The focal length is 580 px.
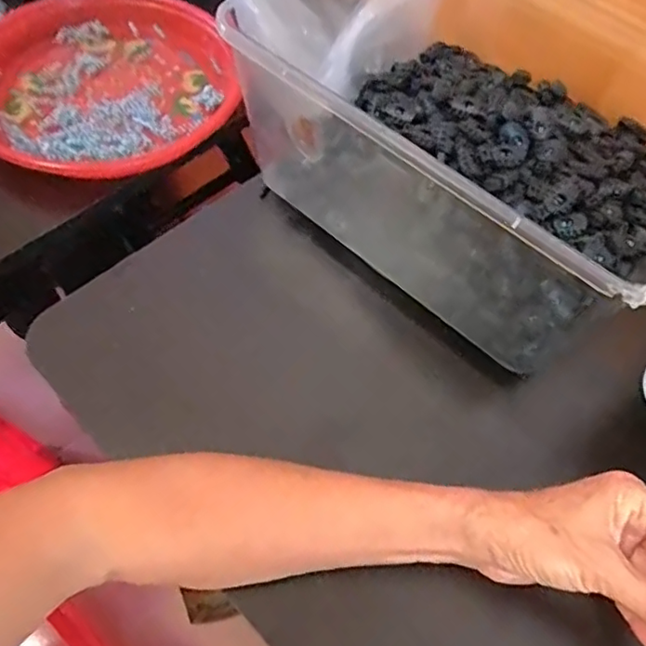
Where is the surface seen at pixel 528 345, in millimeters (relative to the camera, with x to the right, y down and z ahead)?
(133, 15, 380)

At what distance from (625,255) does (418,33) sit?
0.955 ft

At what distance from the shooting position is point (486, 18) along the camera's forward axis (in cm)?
54.7

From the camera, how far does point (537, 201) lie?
379mm

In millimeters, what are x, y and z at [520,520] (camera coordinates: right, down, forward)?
(99, 100, 295)

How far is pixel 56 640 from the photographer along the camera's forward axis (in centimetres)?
73.4

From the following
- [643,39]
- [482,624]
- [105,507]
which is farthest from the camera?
[643,39]

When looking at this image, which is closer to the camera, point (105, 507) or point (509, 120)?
point (105, 507)

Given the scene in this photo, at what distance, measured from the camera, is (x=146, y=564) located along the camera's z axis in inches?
11.02

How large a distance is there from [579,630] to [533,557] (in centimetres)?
9.3

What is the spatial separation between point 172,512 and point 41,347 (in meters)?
0.18

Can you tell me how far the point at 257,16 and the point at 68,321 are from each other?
0.33 metres

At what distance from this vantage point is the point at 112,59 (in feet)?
1.84

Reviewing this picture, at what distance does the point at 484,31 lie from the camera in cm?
55.4

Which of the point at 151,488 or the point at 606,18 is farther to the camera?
the point at 606,18

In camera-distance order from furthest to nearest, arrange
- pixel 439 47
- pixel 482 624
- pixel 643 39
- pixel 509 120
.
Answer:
pixel 439 47 → pixel 643 39 → pixel 509 120 → pixel 482 624

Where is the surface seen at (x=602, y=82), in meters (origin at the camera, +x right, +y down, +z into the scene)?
(0.246, -0.212, 0.521)

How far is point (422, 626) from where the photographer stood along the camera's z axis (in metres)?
0.35

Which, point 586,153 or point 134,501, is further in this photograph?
point 586,153

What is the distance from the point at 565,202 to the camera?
379mm

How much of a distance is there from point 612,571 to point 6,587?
10.87 inches

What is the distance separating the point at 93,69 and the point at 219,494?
17.51 inches

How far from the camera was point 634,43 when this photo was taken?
0.49m
